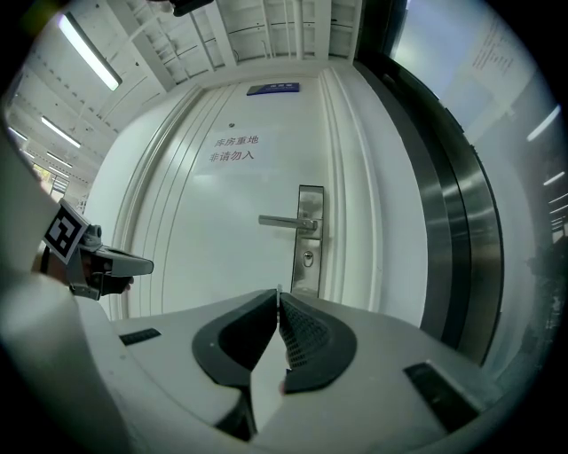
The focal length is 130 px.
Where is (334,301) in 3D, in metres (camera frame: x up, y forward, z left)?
(-0.177, 0.273, -0.117)

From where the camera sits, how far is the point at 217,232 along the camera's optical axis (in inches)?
14.78

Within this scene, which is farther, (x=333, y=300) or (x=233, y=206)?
(x=233, y=206)

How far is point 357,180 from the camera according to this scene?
32.4 cm

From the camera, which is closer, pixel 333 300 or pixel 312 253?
pixel 333 300

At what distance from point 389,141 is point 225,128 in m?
0.67

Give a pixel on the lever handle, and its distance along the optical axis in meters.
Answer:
(285, 221), 0.292 meters

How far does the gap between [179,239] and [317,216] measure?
1.463 ft

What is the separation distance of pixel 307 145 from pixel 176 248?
57.3 centimetres

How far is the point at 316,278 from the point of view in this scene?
313 millimetres

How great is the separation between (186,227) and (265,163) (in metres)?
0.34

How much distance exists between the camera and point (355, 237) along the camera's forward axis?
0.29 m

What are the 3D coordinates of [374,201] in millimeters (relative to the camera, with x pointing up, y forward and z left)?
(57, 296, -231)

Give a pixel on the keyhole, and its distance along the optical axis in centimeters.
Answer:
(308, 257), 32.9 centimeters

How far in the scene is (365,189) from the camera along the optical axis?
0.31m

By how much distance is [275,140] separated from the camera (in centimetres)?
44.5

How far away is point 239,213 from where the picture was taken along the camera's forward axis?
1.262 ft

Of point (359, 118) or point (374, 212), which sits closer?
point (374, 212)

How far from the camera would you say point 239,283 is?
13.15 inches
